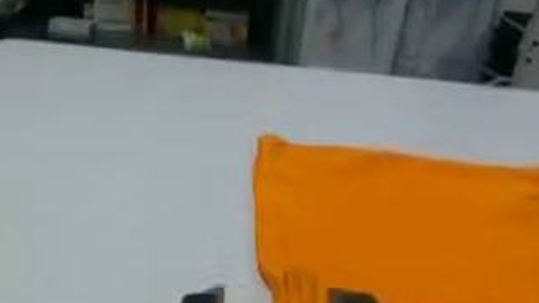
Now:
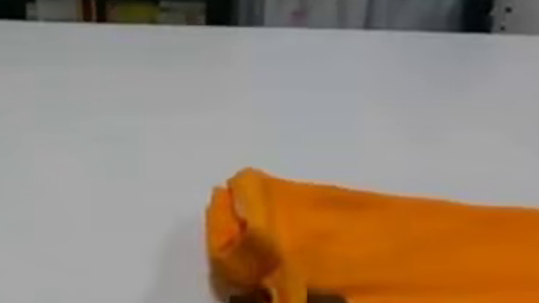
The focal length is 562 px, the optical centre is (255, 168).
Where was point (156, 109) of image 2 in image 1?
[215, 137]
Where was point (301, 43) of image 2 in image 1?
[330, 84]
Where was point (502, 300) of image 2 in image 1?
[442, 297]
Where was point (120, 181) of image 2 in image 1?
[191, 192]
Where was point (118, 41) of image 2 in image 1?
[184, 73]
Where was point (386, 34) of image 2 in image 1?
[403, 80]
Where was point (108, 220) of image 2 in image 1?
[184, 220]
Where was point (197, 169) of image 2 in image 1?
[244, 188]
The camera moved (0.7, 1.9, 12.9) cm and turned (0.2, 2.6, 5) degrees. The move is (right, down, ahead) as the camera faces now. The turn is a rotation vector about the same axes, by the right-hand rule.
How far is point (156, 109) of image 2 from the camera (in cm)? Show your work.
In image 1: (215, 137)
Lens distortion: small
With the camera's turn undone = (215, 137) rotated by (-0.2, -2.6, -5) degrees = (187, 144)
Disparity in y = 144 − 109 = 35 px
Pixels from centre = 144 − 168 = -24 px
Depth = (focal length × move down − pixels from centre × move ahead) / disparity = (562 × 1.9 − (-24) × 12.9) / 35 = (1067.8 − (-309.6)) / 35 = 1377.4 / 35 = 39.4 cm
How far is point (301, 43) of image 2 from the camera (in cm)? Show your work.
In image 1: (330, 84)
Lens distortion: small
With the camera's turn undone = (330, 84) rotated by (-0.2, -2.6, -5) degrees = (297, 81)
Disparity in y = 81 − 43 = 38 px
Pixels from centre = 81 − 168 = -87 px
Depth = (focal length × move down − pixels from centre × move ahead) / disparity = (562 × 1.9 − (-87) × 12.9) / 38 = (1067.8 − (-1122.3)) / 38 = 2190.1 / 38 = 57.6 cm
